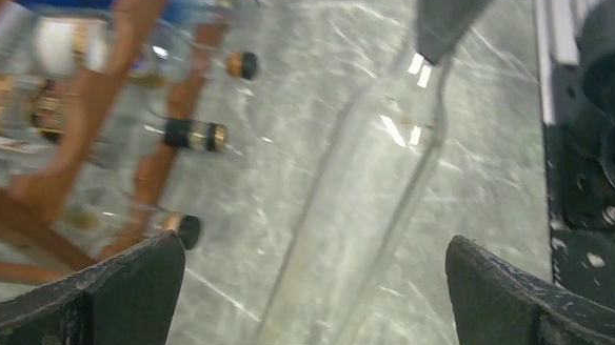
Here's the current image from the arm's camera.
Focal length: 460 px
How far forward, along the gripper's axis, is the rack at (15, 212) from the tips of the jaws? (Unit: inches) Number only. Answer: 3.0
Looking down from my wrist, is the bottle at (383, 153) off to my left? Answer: Nope.
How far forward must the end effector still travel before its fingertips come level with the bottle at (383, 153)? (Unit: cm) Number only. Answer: 8.4
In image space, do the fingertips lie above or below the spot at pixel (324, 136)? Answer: Below.
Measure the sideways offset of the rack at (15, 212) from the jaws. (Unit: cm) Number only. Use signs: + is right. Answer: -18.5
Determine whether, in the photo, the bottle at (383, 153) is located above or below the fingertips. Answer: Above.
